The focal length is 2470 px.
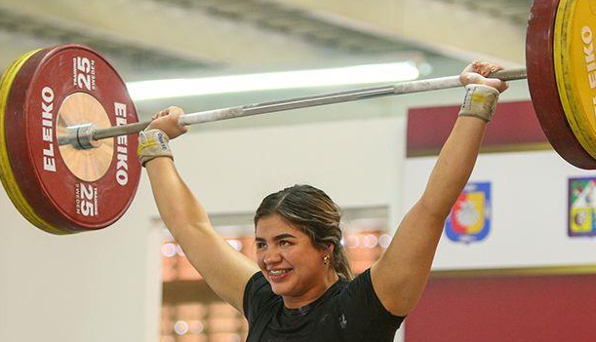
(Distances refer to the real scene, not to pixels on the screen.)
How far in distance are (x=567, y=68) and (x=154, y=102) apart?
1452cm

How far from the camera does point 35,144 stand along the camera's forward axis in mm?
6760

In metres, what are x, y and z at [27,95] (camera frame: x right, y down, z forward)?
(-0.74, -0.21, 6.78)

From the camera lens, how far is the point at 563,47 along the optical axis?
516 centimetres

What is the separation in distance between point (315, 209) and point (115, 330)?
506 centimetres

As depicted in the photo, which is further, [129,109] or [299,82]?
[299,82]

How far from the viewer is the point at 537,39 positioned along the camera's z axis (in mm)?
5218

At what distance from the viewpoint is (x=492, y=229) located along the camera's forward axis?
916 centimetres

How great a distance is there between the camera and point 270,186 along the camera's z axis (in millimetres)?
10075

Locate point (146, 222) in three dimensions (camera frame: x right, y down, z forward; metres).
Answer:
(-0.64, 0.22, 10.40)

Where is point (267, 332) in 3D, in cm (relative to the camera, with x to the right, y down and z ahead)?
(-7, 36, 543)

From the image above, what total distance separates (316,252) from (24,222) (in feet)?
17.9

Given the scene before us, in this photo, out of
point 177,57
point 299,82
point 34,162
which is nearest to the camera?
point 34,162

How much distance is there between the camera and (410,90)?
5717 mm

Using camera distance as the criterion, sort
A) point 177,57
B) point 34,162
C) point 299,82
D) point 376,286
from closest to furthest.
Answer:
1. point 376,286
2. point 34,162
3. point 299,82
4. point 177,57

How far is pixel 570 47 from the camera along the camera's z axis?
517cm

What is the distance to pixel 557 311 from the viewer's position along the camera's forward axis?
893 centimetres

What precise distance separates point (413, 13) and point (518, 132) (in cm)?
685

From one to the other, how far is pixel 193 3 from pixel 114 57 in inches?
126

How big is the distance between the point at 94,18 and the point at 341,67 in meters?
1.86

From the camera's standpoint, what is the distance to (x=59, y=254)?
1056cm

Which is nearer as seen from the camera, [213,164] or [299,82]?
[213,164]

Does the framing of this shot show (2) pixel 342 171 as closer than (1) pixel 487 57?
Yes
